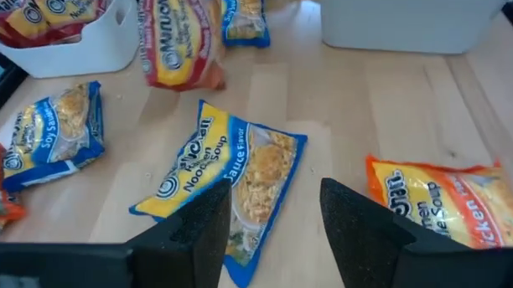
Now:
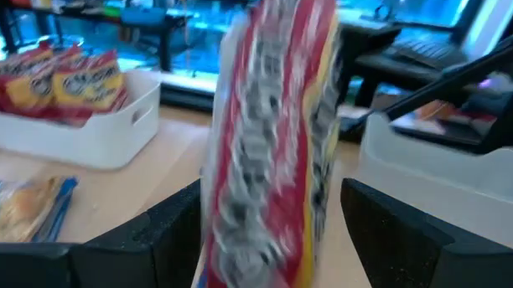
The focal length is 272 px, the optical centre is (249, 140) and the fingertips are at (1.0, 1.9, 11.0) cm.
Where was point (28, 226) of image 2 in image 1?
[80, 117]
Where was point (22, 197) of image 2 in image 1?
[66, 100]
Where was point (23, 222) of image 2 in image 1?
[76, 115]
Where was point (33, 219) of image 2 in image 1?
[81, 112]
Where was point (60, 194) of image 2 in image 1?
[91, 94]
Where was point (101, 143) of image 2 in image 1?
[102, 49]
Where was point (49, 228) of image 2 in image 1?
[95, 117]
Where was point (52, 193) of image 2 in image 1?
[85, 94]
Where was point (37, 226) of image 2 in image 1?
[85, 115]
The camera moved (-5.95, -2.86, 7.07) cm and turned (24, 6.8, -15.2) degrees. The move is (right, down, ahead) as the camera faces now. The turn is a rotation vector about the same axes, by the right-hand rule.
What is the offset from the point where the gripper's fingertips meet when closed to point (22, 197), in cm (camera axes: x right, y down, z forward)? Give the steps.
In image 1: (66, 100)
Lens distortion: small
Corrected for the turn = (66, 100) rotated by (-24, -6.8, 15.2) degrees = (21, 160)
Parallax in y = 160 - 197 = -37 px
Pixels from centre = 160 - 140 = 20 px
Depth = (focal length * move down - pixels from centre * move ahead) / parallax = (272 * (-2.86) - 20 * 7.07) / (-37) = (-777.92 - 141.4) / (-37) = -919.32 / (-37) = 24.8 cm
Right of the camera: about -21.0 cm
Down from the camera: about 5.2 cm
Offset = (right, down, depth) - fingertips = (-21.0, 5.2, 24.8) - (1.0, 1.9, 11.0) = (-22.0, 3.3, 13.8) cm
Is that point where the fingertips would close? no
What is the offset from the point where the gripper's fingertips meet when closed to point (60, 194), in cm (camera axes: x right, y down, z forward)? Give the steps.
In image 1: (91, 94)
Lens distortion: small, but the parallax is too slight for a reliable depth
Depth: about 26.6 cm
Right of the camera: about -18.7 cm
Down from the camera: about 5.3 cm
Offset = (right, down, depth) - fingertips = (-18.7, 5.3, 26.6) - (1.0, 1.9, 11.0) = (-19.7, 3.4, 15.6) cm
Is that point where the fingertips would close? no
